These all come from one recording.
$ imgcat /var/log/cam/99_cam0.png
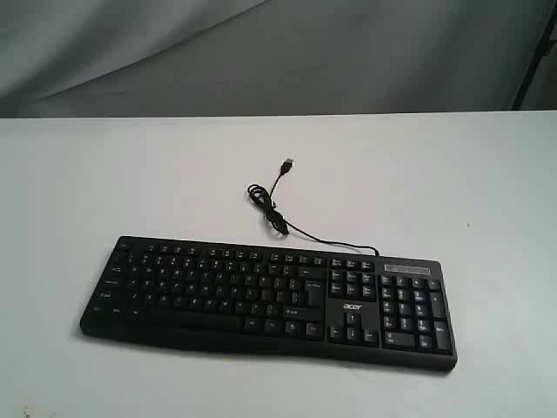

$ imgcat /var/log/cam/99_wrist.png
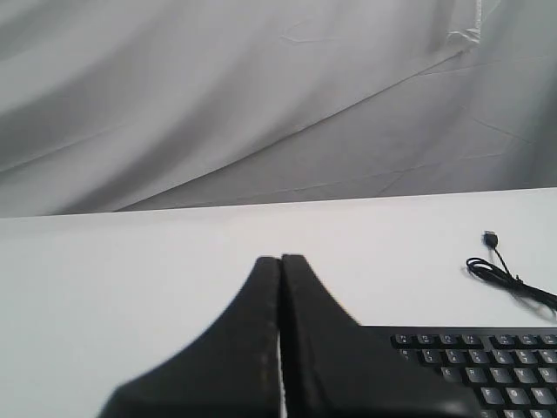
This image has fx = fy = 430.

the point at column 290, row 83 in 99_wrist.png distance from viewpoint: 917 millimeters
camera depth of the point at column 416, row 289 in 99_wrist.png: 466 millimeters
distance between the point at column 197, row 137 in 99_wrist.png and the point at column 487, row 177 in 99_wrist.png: 706 millimeters
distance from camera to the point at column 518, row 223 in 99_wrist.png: 581 millimeters
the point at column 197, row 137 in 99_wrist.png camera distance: 949 millimeters
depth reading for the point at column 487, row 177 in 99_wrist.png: 1058 millimeters
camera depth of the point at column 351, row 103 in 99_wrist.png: 956 millimeters
